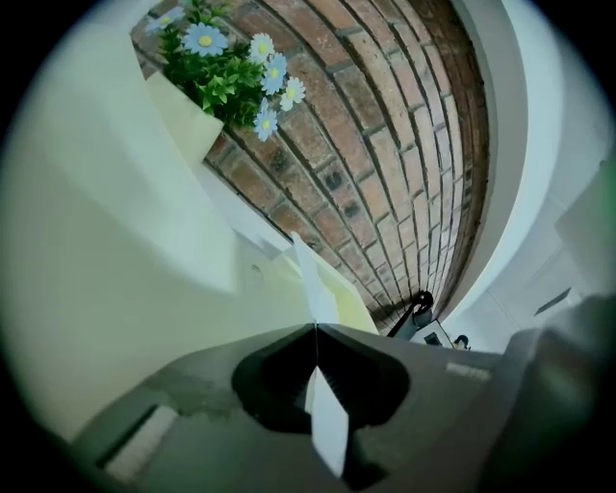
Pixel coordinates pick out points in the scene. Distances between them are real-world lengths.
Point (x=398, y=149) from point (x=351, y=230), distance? 8.0 inches
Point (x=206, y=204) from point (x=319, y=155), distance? 7.4 inches
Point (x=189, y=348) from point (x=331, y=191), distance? 11.4 inches
